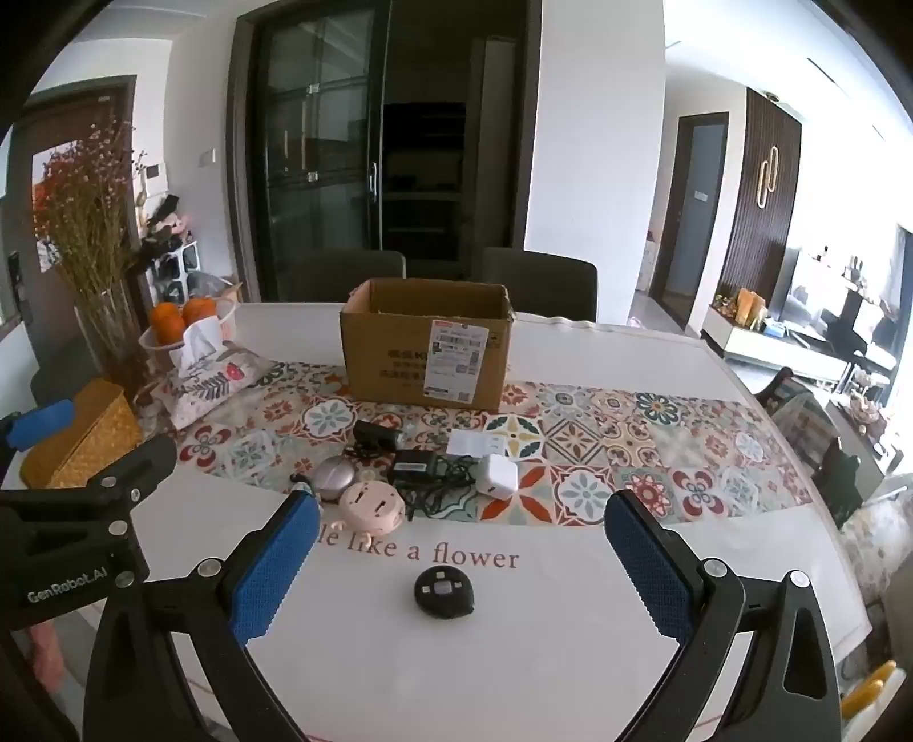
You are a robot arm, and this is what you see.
If you need the longer item, which of the cardboard box near [420, 341] or the black round gadget should you not choose? Format: JSON
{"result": "the black round gadget"}
If a camera's view just spans the black round gadget, would the cardboard box near [420, 341] at that same distance fit inside it too? Format: JSON
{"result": "no"}
